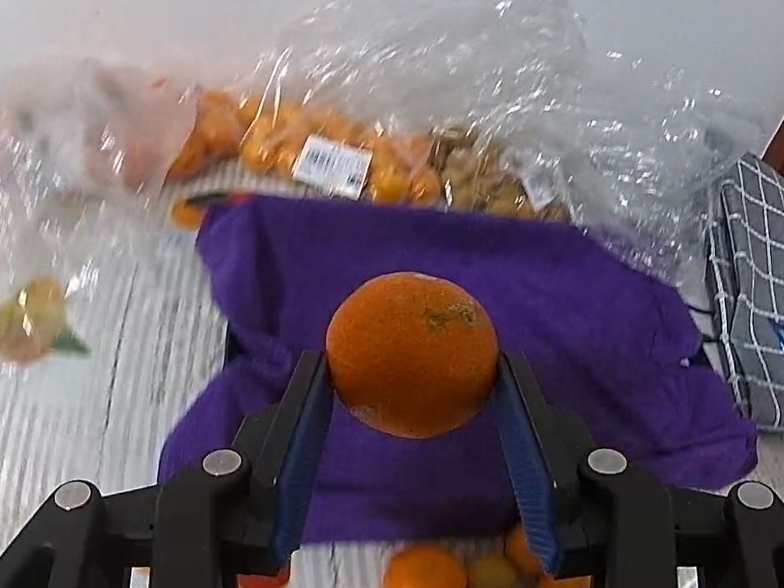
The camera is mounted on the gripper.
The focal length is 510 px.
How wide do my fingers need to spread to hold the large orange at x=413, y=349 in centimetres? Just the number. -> 3.8
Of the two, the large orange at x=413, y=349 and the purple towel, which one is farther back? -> purple towel
